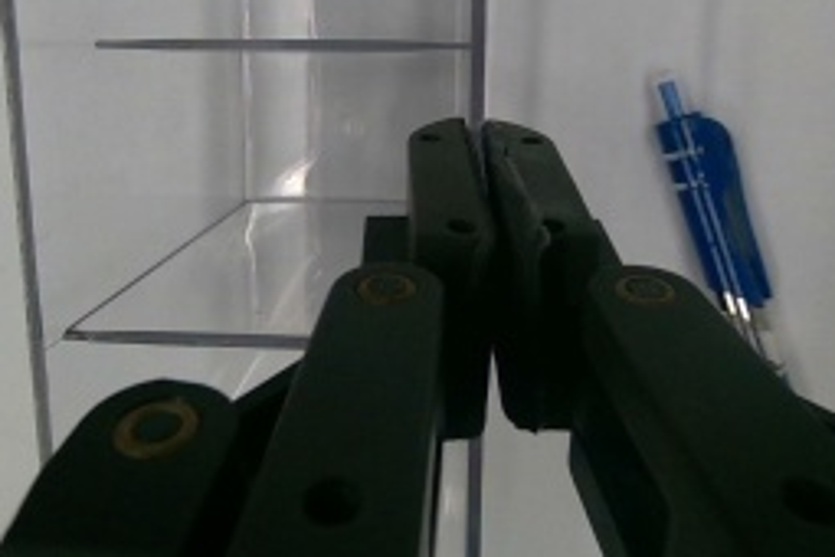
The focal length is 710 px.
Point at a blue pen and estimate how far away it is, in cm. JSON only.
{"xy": [692, 135], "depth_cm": 17.4}
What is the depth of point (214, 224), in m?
0.22
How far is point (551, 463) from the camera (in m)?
0.20
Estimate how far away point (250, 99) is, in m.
0.21
